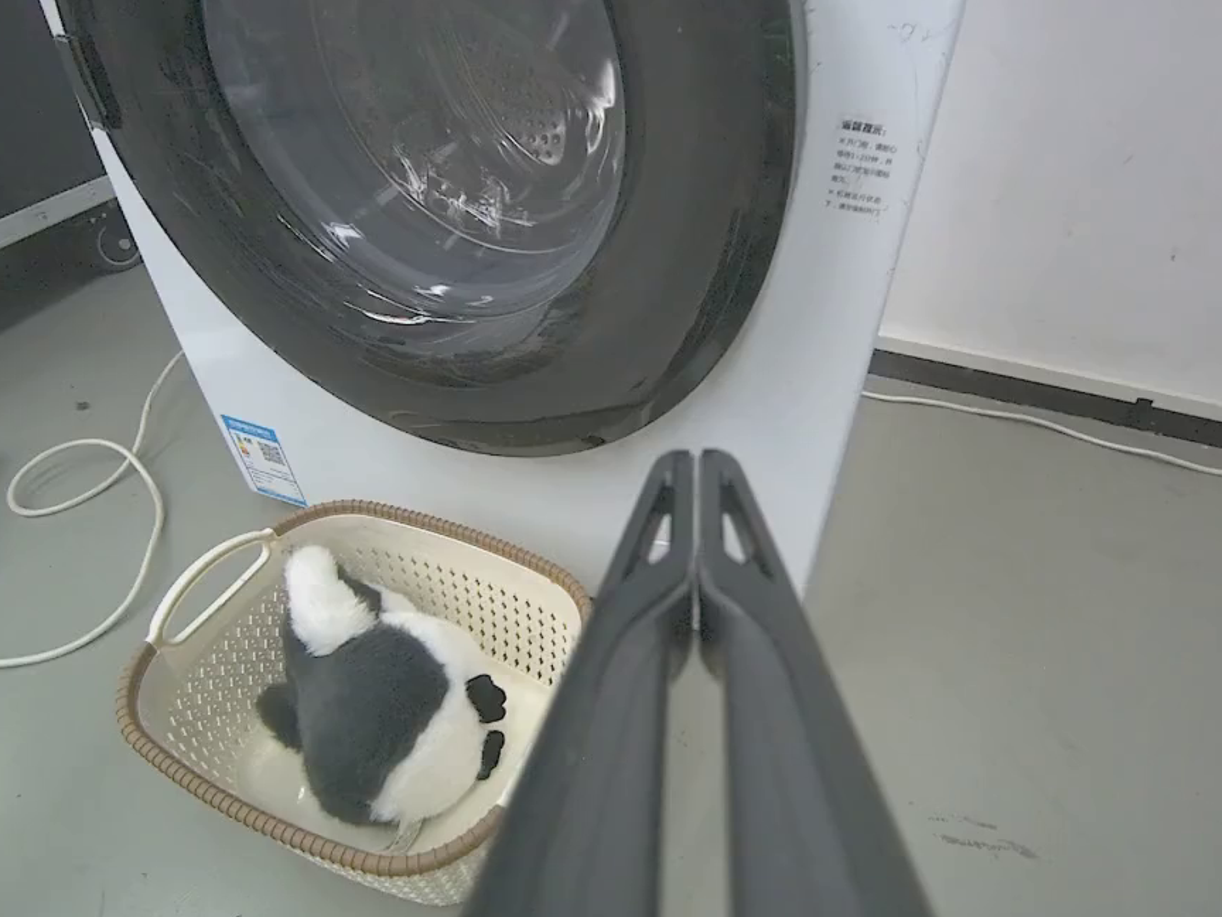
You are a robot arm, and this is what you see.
breadth of the black-and-white plush toy ... 187 mm
farther object (the black-and-white plush toy | the basket seen at column 473, row 580) ... the basket
